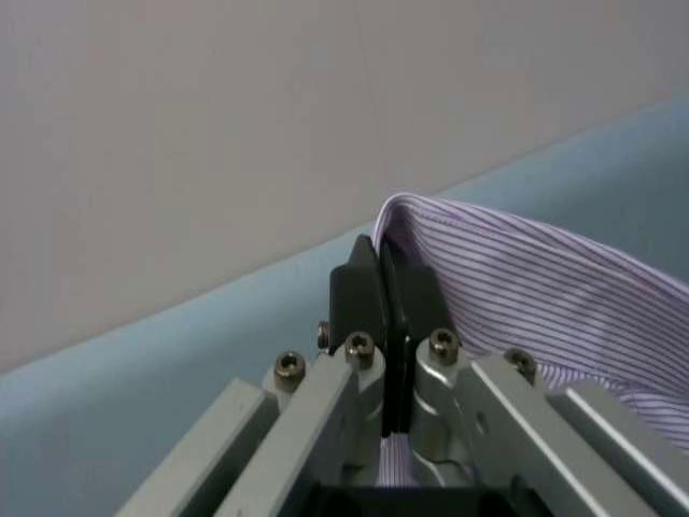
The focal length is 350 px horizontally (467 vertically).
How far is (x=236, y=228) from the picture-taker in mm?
502

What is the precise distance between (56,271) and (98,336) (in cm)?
8.8

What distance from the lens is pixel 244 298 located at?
49.9cm

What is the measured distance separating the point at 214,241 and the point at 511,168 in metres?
0.441

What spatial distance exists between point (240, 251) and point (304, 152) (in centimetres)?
14.2

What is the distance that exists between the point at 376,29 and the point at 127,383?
514 millimetres

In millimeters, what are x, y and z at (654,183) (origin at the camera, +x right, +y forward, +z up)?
(458, 505, 85)

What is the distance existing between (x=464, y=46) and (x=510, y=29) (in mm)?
68

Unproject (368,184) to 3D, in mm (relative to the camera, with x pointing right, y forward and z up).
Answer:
(39, 508, 83)

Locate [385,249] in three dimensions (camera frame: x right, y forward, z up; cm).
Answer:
(1.8, 14.0, 0.3)

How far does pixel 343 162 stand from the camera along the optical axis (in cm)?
49.9

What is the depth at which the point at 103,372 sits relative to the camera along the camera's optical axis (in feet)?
1.627

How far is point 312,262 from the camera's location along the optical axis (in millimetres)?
505

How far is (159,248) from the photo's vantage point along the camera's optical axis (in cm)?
49.7

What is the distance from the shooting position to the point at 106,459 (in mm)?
524

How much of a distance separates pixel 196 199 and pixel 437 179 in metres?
0.348

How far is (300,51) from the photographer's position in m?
0.469

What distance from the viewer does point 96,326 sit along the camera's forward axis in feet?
1.679
